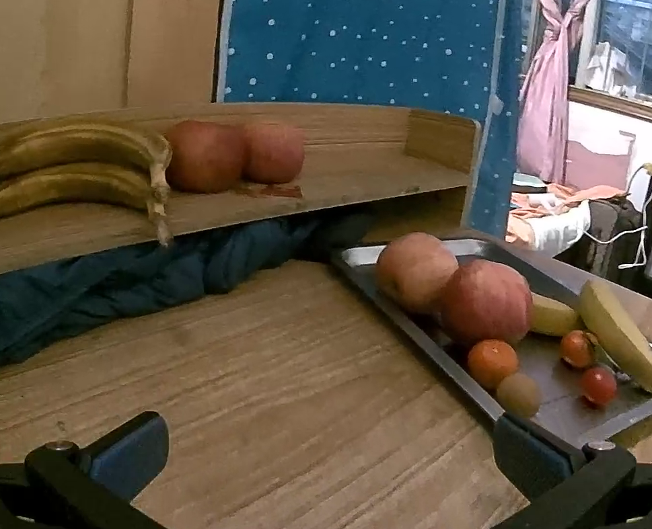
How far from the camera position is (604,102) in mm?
2266

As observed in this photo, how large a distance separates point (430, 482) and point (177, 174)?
11.92 inches

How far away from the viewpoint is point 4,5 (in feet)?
1.000

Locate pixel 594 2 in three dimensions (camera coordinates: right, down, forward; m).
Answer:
(1.442, -1.449, 2.180)

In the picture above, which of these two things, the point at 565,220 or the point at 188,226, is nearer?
the point at 188,226

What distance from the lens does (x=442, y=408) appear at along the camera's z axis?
28.6 centimetres

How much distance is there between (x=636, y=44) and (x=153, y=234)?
274.4cm

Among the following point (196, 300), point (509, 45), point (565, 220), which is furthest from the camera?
point (565, 220)

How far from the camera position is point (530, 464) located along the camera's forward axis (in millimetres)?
108

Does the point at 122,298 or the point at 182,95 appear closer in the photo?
the point at 122,298

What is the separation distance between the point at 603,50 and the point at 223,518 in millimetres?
2851

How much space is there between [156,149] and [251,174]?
0.113 meters

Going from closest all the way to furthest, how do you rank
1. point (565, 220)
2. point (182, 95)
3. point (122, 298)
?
point (122, 298) < point (182, 95) < point (565, 220)

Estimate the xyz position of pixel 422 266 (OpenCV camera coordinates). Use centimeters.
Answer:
(7.0, 0.1, 36.1)

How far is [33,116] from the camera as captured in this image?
36.0cm

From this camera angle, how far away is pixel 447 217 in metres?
0.638

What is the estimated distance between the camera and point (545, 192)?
2.288 metres

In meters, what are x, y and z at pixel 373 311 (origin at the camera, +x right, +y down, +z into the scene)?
(0.037, 0.037, 0.396)

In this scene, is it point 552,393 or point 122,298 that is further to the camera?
point 122,298

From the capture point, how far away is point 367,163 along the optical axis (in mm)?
581

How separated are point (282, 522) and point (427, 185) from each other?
0.433m

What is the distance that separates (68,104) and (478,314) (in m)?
0.368

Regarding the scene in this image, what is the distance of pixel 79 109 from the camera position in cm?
38.6
